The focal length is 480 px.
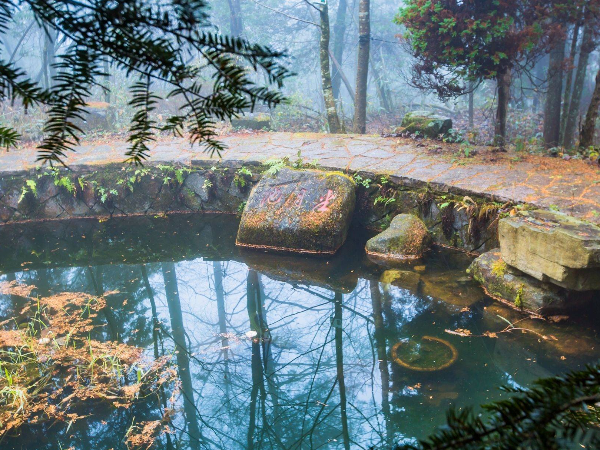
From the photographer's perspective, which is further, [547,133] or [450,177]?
[547,133]

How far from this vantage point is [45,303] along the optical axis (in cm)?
506

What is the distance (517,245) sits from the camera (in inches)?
176

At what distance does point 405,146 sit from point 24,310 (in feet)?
18.9

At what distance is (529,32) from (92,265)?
6287 mm

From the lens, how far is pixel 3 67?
0.93m

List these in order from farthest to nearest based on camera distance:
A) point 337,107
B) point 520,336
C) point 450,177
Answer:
1. point 337,107
2. point 450,177
3. point 520,336

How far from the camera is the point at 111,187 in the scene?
7.80 metres

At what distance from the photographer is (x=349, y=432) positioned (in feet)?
10.4

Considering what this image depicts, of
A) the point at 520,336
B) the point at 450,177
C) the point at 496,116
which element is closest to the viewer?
the point at 520,336

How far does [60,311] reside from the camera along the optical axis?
4871 millimetres

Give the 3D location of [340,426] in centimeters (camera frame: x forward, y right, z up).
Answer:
(324, 27, -136)

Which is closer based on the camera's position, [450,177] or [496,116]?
[450,177]

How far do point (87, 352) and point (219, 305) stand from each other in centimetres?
136

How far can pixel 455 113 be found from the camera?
16371 millimetres

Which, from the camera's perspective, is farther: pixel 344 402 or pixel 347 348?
pixel 347 348

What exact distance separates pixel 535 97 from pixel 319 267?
44.4ft

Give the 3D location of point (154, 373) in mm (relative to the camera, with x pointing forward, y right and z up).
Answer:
(3831, -1161, -1188)

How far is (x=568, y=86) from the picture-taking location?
875 cm

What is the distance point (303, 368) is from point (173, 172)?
481 centimetres

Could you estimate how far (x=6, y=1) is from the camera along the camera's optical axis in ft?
2.97

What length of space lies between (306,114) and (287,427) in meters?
11.6

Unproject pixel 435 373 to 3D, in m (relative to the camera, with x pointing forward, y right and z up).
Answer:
(3.67, 1.03, -1.13)
